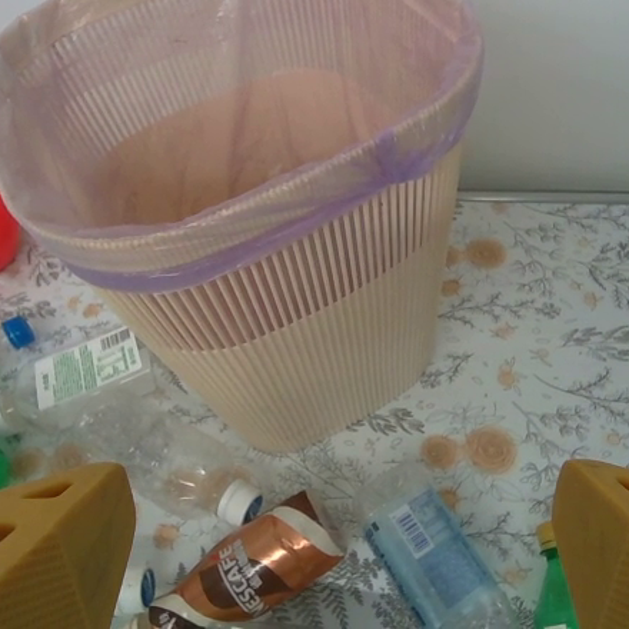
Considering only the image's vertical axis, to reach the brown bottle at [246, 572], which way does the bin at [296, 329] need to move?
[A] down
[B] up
[A] down
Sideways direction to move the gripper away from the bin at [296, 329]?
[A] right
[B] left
[A] right
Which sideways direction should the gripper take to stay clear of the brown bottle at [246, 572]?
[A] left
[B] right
[B] right
